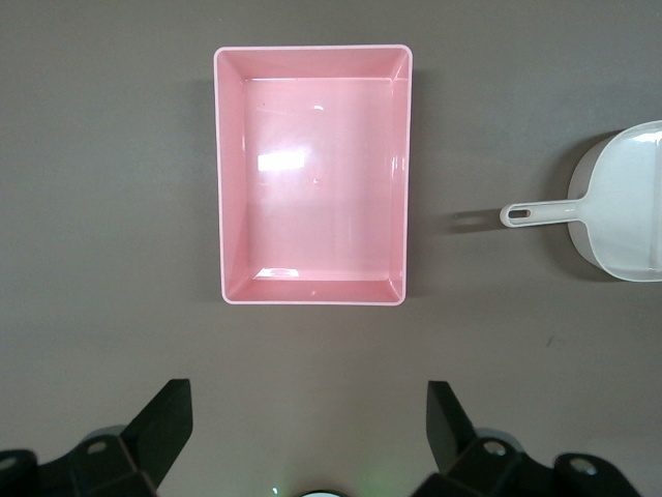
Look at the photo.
i need the depth for the surface at (60, 142)
Report lengths in millimetres.
599 mm
please estimate depth for the surface at (542, 356)
Report lengths in millimetres.
632 mm
Could you estimate how far the surface at (400, 435) is from the camera? Report lengths in millimetres.
651 mm
Tell me the distance from the viewpoint to the surface at (121, 378). Report lengths in millimetres.
645 mm
Say the depth of the surface at (385, 390). Report lengths in millimetres.
641 mm
What is the depth value of the surface at (619, 274)? Report lengths in millimetres.
602 mm
Tell me how far into the scene the surface at (61, 165) sits, measured from the camera. Report lengths in millimetres.
604 mm
Distance from the surface at (619, 274) to the surface at (60, 142)? Report lengths in millimetres.
868 mm
